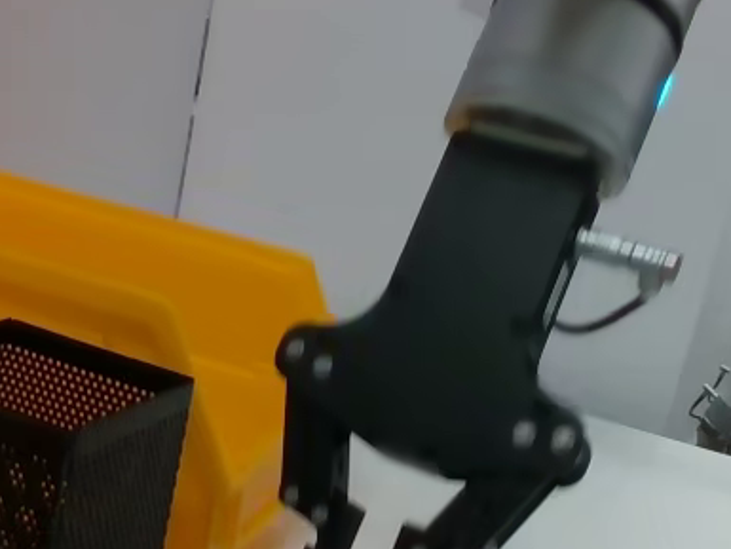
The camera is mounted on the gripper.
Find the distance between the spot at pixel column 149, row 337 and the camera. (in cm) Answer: 41.1 centimetres
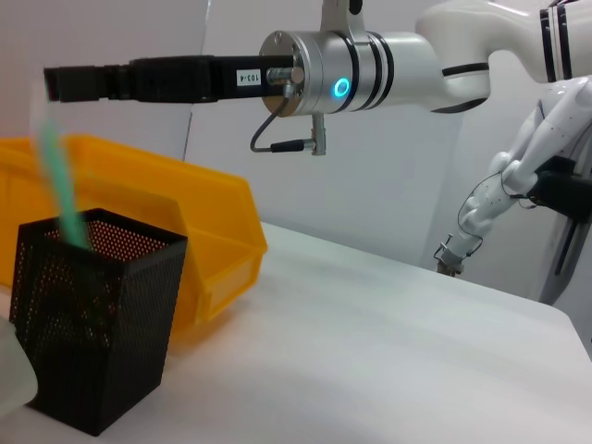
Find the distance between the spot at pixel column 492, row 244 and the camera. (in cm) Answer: 237.6 centimetres
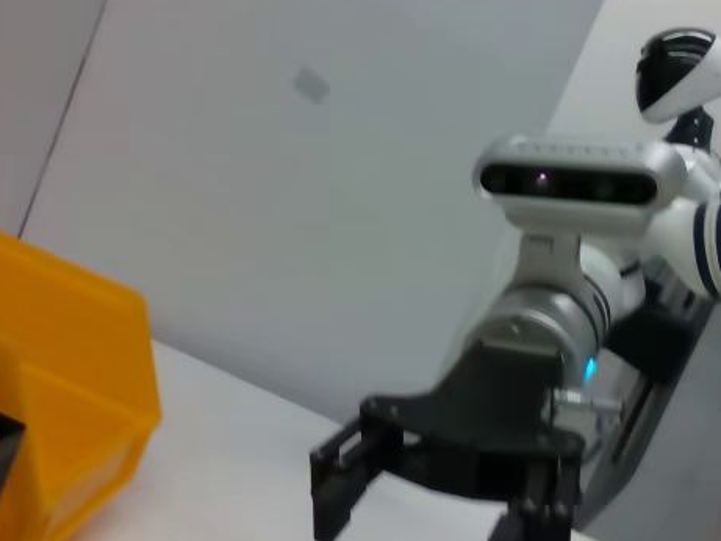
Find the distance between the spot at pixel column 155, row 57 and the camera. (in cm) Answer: 83.0 centimetres
